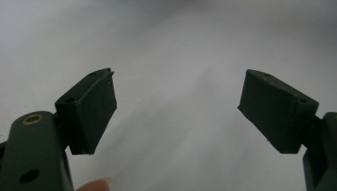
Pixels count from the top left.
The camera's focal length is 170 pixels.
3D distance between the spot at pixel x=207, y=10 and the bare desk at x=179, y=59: 69 mm.
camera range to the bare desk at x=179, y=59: 150 mm.
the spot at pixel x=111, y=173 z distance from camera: 113 mm.
